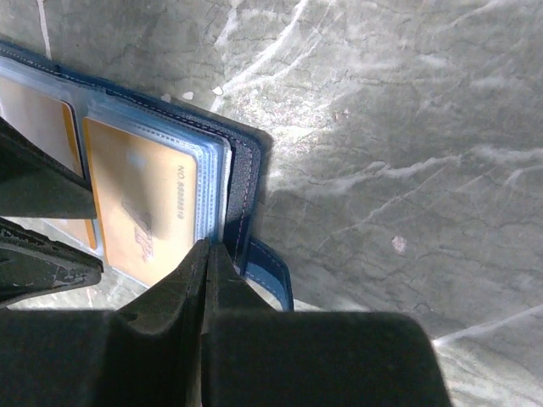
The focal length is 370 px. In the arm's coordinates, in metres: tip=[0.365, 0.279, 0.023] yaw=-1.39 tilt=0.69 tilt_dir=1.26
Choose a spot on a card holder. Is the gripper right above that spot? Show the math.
Card holder: pixel (255, 259)
Going straight down, the gripper lands at: (222, 237)
Gap right in the image ≈ 0.018 m
Gap up in the image ≈ -0.001 m
Image right, in the arm's axes = (cos(yaw), sin(yaw)) = (cos(-1.39), sin(-1.39)) = (0.180, -0.984)
Image up, in the arm's axes = (-sin(yaw), cos(yaw)) = (0.984, 0.180)
Move = gap right × image right + gap up × image up = 0.018 × (0.180, -0.984) + (-0.001) × (0.984, 0.180) = (0.002, -0.018) m
Target = tip + move = (0.365, 0.279) + (0.002, -0.018) = (0.367, 0.261) m
Length of the move = √(0.002² + (-0.018)²) = 0.018 m
Lined up (within 0.02 m)? 0.018 < 0.02, so yes
